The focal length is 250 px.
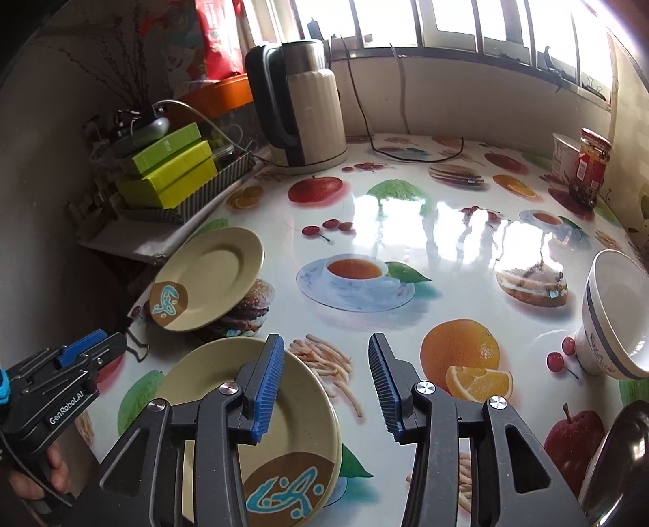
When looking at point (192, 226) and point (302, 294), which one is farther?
point (192, 226)

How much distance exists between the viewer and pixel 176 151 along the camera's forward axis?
0.377 m

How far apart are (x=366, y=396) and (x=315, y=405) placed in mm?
36

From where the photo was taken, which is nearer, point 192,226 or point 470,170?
point 470,170

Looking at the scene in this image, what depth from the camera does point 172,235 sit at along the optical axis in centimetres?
36.4

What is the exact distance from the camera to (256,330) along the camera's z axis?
0.682 ft

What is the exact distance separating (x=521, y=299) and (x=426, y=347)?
0.107 m

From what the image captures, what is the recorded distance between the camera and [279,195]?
36.6 cm

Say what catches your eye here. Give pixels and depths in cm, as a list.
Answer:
- desk (406, 203): 29.4 cm

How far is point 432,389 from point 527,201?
357mm

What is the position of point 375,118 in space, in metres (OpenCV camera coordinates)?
(0.125, -0.384, 0.513)

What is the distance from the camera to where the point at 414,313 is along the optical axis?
0.625 feet

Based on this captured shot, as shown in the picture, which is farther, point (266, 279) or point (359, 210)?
point (359, 210)

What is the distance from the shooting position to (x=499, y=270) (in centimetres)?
20.0

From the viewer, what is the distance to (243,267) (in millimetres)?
248

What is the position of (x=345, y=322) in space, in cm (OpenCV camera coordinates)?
(1.7, 3.8, 19.8)

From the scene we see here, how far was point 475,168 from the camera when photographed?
0.343 meters

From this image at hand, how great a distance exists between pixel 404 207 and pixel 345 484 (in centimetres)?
28.9
